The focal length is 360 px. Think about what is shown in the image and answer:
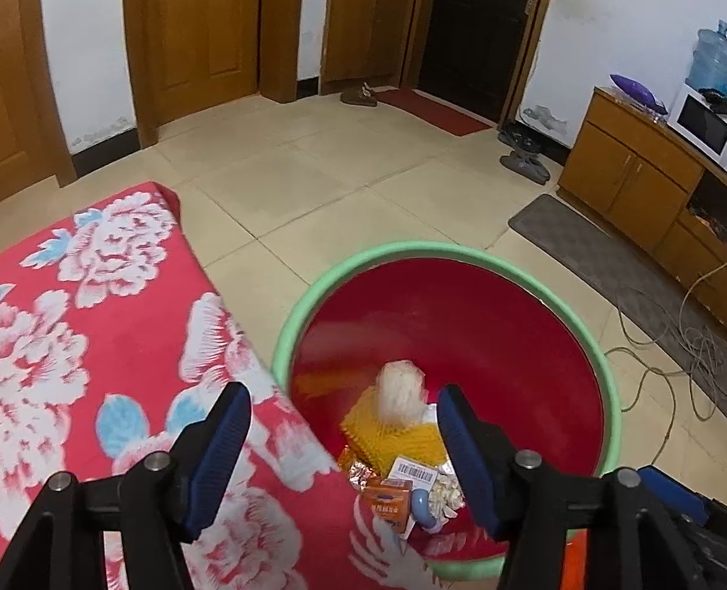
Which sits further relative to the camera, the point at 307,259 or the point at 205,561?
the point at 307,259

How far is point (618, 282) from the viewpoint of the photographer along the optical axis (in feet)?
3.875

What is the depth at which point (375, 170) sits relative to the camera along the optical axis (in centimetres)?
145.0

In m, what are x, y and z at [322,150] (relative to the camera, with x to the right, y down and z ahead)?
(-0.179, -0.646, 1.524)

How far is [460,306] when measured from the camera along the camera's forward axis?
320 millimetres

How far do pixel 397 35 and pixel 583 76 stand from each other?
131.0cm

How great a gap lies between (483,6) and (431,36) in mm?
501

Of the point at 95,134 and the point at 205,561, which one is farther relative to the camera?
the point at 95,134

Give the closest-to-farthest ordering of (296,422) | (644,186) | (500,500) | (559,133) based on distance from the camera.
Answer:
1. (500,500)
2. (296,422)
3. (644,186)
4. (559,133)

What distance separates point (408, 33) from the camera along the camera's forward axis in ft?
6.850

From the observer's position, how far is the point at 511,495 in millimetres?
67

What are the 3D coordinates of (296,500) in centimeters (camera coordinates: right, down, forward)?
(-3.0, 9.6, 14.7)

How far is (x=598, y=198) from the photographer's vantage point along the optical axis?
1371 millimetres

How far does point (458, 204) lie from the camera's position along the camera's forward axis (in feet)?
4.455

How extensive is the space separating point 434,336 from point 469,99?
2.459 meters

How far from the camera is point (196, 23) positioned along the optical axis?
4.514ft

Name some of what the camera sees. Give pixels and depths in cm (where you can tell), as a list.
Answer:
- microwave (707, 127)
- yellow foam net (391, 434)
- orange carton (388, 501): 30.3 cm
- grey mat (636, 289): 116.9 cm
- white barcode label (415, 473): 34.4 cm
- tiled floor (353, 189): 132.8 cm

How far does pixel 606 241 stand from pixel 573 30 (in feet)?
4.087
